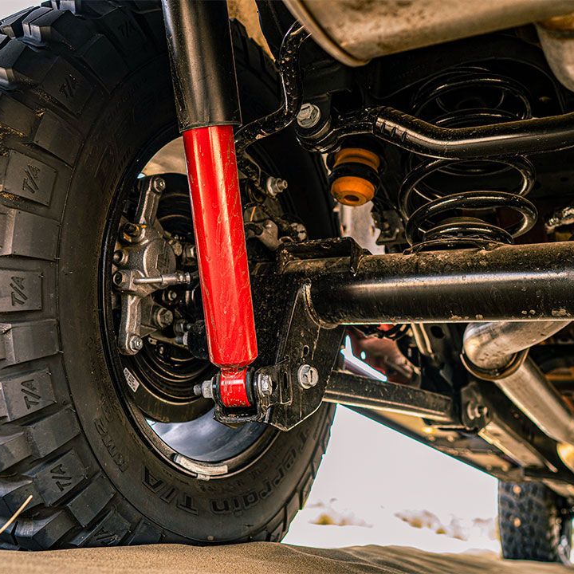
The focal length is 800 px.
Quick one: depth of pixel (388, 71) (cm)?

109.0 cm.

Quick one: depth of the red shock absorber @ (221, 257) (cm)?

95.2 cm.

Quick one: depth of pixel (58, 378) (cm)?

95.6 cm.

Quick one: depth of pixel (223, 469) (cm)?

119.6 cm.

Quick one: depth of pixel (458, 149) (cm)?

98.8 cm.

